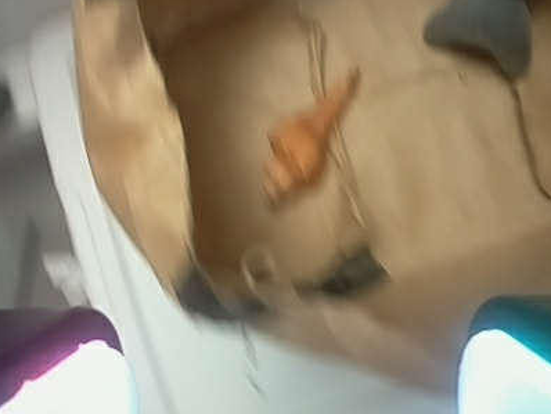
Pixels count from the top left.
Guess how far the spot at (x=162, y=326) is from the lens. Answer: about 30.7cm
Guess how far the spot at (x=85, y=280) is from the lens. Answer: about 32.1cm
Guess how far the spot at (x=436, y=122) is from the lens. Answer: about 27.3cm
